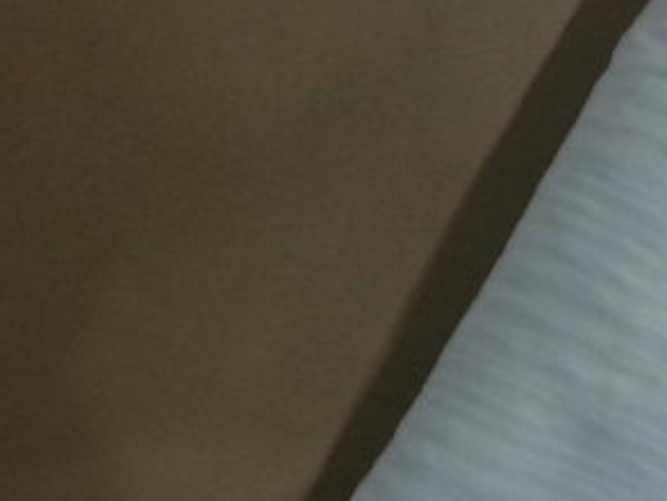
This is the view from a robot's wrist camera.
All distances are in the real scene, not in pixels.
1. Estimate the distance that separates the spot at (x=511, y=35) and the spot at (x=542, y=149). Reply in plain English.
The distance of the spot at (x=511, y=35) from the spot at (x=542, y=149) is about 2.0 centimetres.
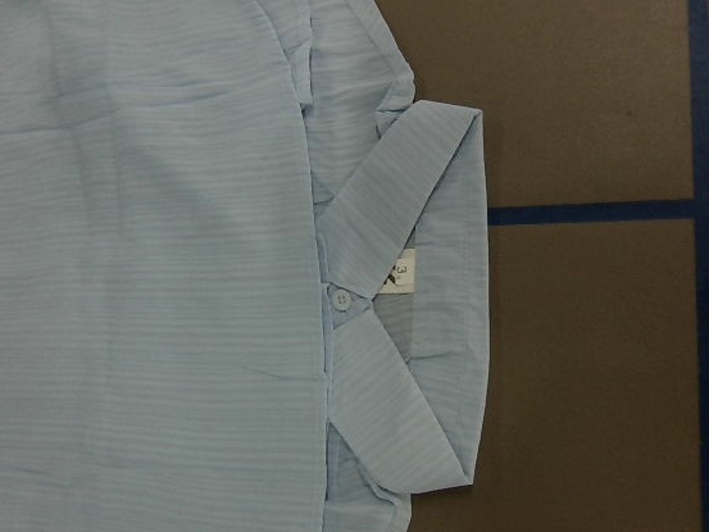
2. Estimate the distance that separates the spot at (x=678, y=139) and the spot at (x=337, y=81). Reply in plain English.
The distance of the spot at (x=678, y=139) from the spot at (x=337, y=81) is about 19.4 centimetres.
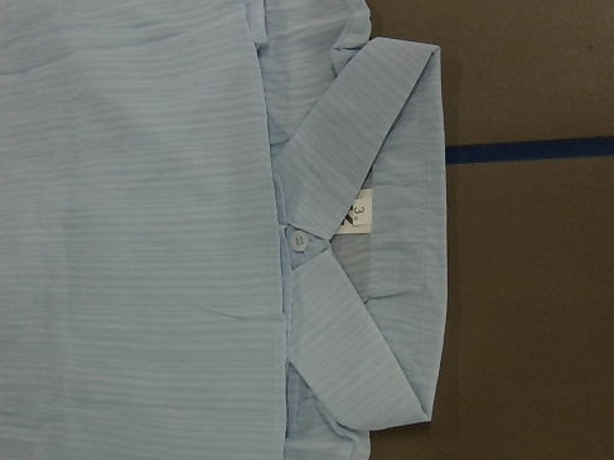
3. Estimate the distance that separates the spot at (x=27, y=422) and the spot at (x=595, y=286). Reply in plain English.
The distance of the spot at (x=27, y=422) from the spot at (x=595, y=286) is about 35.9 centimetres.
